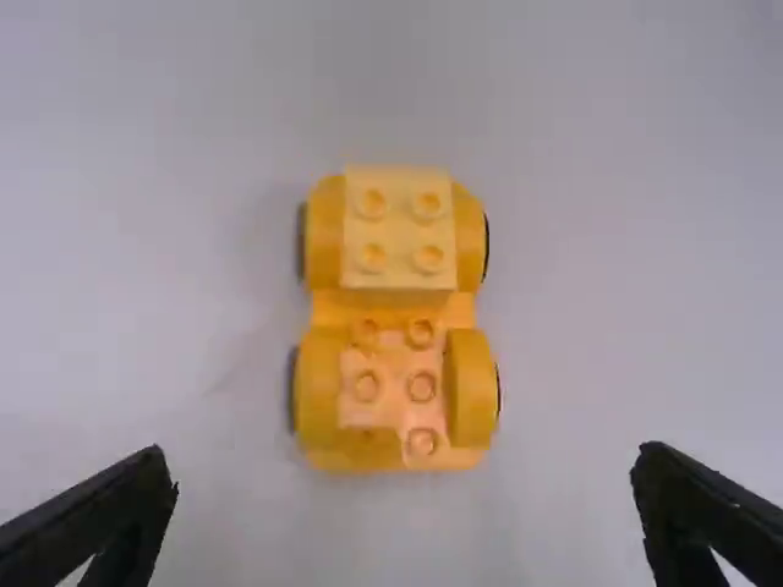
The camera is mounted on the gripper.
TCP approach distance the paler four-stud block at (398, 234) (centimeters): 6.9
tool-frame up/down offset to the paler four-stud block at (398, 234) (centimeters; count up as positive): 2.6
